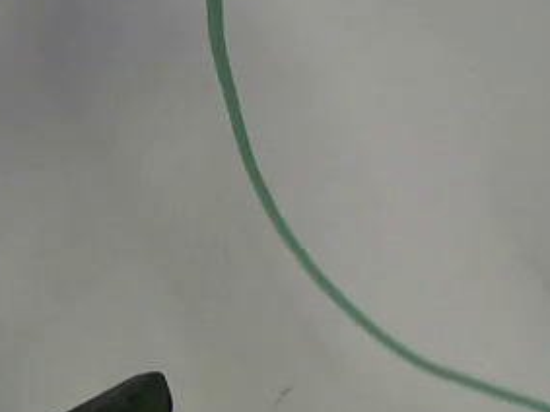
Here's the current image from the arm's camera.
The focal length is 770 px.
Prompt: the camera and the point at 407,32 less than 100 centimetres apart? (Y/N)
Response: Y

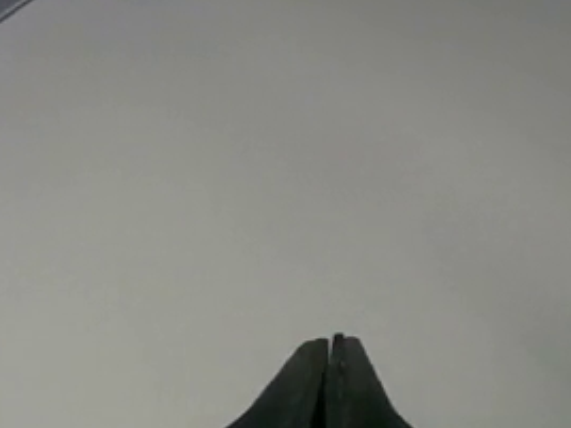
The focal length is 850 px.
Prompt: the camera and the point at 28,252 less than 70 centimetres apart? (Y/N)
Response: Y

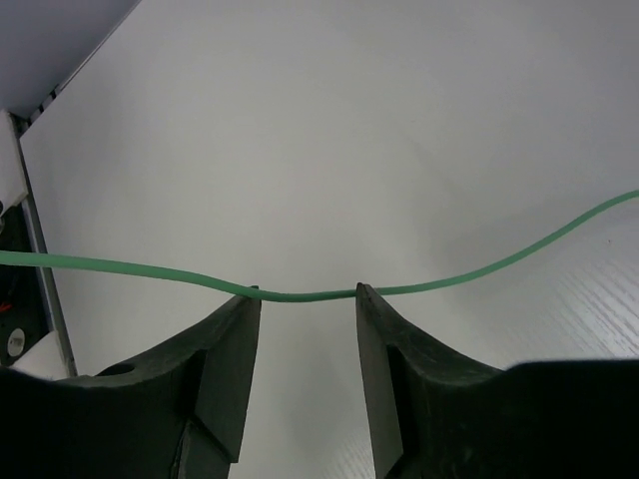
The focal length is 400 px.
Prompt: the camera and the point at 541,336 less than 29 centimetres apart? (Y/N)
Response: Y

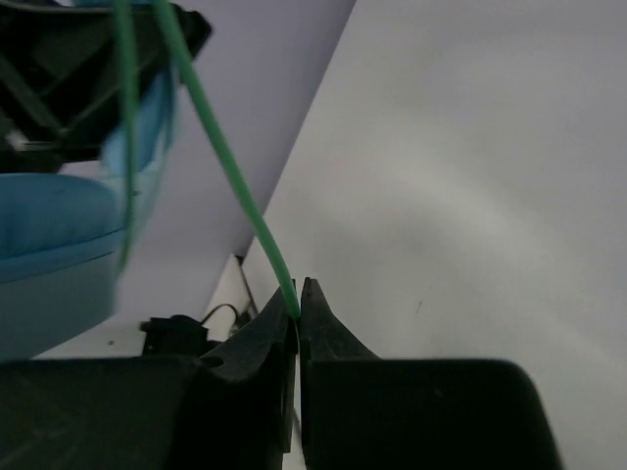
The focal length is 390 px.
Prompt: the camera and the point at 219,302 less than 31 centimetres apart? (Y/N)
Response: N

